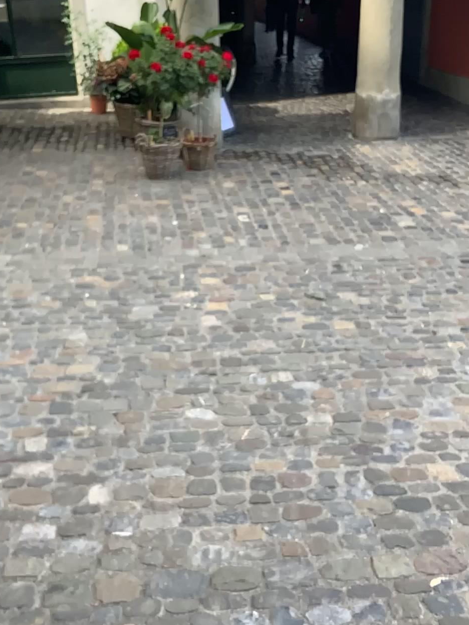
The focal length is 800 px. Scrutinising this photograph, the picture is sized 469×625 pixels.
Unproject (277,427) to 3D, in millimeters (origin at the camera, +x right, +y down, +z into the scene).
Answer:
(155, 415, 2915)

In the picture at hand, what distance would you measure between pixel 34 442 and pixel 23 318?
44.0 inches

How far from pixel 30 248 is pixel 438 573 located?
10.8 ft

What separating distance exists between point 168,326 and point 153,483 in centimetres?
125

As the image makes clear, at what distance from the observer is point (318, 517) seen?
243 cm

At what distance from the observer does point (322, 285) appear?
4.24 metres

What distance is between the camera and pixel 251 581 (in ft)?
7.12

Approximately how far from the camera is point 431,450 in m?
2.78

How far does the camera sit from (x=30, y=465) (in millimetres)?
2645

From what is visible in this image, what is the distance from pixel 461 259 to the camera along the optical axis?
4671mm

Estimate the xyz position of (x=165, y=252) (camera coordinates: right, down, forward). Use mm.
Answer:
(-405, -356, 4701)

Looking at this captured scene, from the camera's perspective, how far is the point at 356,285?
4.26 m

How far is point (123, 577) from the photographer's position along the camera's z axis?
2170 millimetres

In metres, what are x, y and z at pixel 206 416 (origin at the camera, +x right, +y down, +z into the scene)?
(-0.10, 0.38, 2.99)

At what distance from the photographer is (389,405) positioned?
307cm
